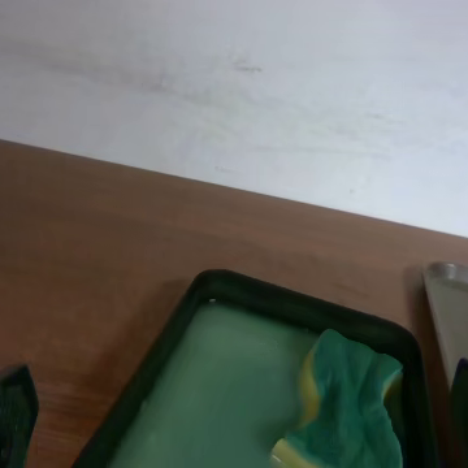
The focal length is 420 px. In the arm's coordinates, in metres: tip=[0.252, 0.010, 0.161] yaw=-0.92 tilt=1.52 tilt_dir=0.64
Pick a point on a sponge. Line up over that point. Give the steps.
Sponge: at (342, 437)
Spot straight below the gripper: below the picture
Error right in the picture ~ 0.090 m
Error up in the picture ~ 0.100 m
Picture right, in the arm's axes = (cos(yaw), sin(yaw)) = (cos(-0.92), sin(-0.92)) = (0.606, -0.796)
Picture up, in the arm's axes = (-sin(yaw), cos(yaw)) = (0.796, 0.606)
Move = error right * picture right + error up * picture up = 0.090 * (0.606, -0.796) + 0.100 * (0.796, 0.606) = (0.134, -0.011) m
New position = tip + move = (0.252, 0.010) + (0.134, -0.011) = (0.386, -0.001) m
Distance to move = sqrt(0.134**2 + (-0.011)**2) = 0.134 m
Lined up already (within 0.02 m)? 0.134 >= 0.02, so no
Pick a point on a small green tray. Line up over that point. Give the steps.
Small green tray: at (261, 298)
Spot straight below the gripper: below the picture
Error right in the picture ~ 0.041 m
Error up in the picture ~ 0.223 m
Picture right, in the arm's axes = (cos(yaw), sin(yaw)) = (cos(-0.92), sin(-0.92)) = (0.606, -0.796)
Picture up, in the arm's axes = (-sin(yaw), cos(yaw)) = (0.796, 0.606)
Move = error right * picture right + error up * picture up = 0.041 * (0.606, -0.796) + 0.223 * (0.796, 0.606) = (0.202, 0.103) m
New position = tip + move = (0.252, 0.010) + (0.202, 0.103) = (0.454, 0.113) m
Distance to move = sqrt(0.202**2 + 0.103**2) = 0.227 m
Lined up already (within 0.02 m)? 0.227 >= 0.02, so no
